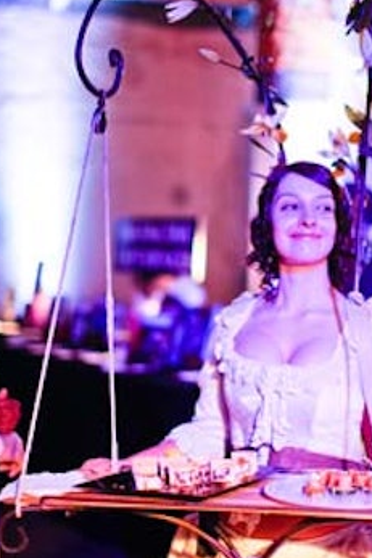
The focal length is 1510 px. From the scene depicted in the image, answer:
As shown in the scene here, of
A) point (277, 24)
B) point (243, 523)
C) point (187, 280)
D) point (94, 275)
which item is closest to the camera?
point (243, 523)

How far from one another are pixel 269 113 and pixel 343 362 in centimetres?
92

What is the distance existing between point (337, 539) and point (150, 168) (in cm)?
969

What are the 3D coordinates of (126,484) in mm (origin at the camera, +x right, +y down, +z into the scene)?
(-128, 444, 3276)

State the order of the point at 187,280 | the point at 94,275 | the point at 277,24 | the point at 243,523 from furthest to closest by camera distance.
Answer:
the point at 94,275 > the point at 187,280 > the point at 277,24 > the point at 243,523

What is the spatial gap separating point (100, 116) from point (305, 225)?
0.58 meters

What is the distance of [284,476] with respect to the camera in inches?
131

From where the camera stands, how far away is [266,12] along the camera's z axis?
6272 millimetres

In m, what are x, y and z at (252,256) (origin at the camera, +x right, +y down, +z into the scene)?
(0.16, -0.06, 3.74)

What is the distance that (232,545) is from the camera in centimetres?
340

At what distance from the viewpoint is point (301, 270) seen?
358 centimetres

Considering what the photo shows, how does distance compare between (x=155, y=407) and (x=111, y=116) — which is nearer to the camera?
(x=155, y=407)

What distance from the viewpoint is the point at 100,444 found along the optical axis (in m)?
7.54

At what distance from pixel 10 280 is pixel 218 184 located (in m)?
2.55

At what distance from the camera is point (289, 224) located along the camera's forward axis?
354 cm

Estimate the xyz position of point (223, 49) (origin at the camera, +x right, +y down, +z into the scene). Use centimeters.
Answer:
(31, -195, 1276)

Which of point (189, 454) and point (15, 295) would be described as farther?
point (15, 295)

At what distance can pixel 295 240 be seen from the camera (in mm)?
3537

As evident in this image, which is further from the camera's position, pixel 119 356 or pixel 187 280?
pixel 187 280

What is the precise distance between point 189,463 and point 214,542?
0.18 m

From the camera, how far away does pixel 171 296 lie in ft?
26.2

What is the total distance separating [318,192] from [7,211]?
8098mm

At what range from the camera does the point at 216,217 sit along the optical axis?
13.3 m
